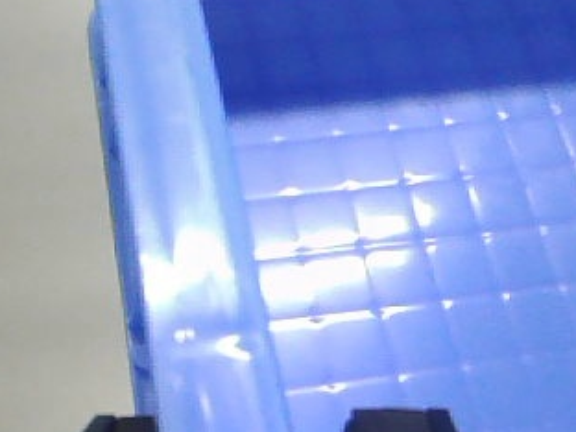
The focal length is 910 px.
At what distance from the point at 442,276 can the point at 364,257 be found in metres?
0.03

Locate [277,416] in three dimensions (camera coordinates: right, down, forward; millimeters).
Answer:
(-2, 30, 135)

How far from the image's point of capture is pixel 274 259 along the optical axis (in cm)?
30.3

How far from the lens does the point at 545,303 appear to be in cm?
30.4

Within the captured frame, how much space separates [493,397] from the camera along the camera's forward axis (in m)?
0.28

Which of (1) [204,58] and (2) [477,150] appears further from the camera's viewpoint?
(2) [477,150]

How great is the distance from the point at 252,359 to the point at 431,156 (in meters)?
0.20

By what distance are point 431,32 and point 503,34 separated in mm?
29

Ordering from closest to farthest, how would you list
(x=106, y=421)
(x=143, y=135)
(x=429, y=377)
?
(x=106, y=421)
(x=143, y=135)
(x=429, y=377)

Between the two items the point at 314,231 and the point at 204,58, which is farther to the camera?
the point at 314,231

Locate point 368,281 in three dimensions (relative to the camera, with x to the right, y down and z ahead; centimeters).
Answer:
(2.6, 2.1, 30.1)

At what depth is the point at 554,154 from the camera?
33.5 centimetres

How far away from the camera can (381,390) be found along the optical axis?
280 millimetres

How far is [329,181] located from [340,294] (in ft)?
0.14

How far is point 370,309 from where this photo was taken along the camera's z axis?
0.30 metres

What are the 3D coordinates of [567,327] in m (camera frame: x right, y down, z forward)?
(0.090, 0.036, 0.301)

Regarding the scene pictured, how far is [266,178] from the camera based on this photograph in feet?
1.05

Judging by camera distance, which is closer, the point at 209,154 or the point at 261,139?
the point at 209,154

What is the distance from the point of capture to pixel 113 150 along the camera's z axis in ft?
0.55

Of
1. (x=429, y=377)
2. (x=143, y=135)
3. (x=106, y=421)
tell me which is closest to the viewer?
(x=106, y=421)

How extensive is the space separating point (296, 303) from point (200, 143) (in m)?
0.14

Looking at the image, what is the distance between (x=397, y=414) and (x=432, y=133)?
0.24 m

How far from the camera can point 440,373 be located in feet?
0.93
